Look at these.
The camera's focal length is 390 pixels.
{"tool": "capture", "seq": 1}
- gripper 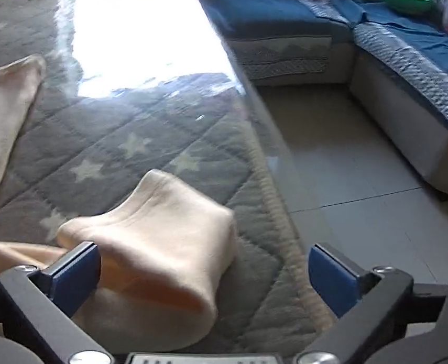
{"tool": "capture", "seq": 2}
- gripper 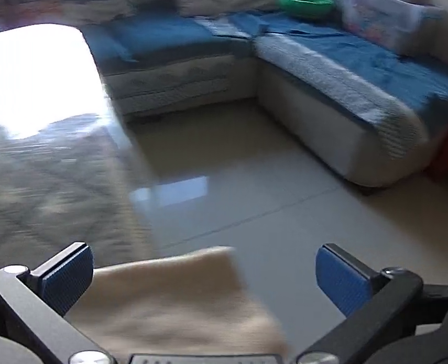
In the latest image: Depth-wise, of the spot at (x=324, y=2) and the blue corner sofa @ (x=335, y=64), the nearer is the blue corner sofa @ (x=335, y=64).
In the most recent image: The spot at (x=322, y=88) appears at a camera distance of 134.0 centimeters.
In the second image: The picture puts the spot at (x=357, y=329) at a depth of 6.8 centimeters.
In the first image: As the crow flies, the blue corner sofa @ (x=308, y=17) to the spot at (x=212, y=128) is 138.7 centimeters.
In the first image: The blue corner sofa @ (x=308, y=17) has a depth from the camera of 146.7 centimeters.
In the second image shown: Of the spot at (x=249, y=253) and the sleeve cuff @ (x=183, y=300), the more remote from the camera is the spot at (x=249, y=253).
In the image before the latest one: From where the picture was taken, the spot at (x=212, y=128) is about 28.3 centimeters away.
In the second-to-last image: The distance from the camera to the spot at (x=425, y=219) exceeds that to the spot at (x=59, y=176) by 93.9 centimeters.
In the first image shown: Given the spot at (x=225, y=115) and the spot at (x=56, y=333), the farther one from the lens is the spot at (x=225, y=115).
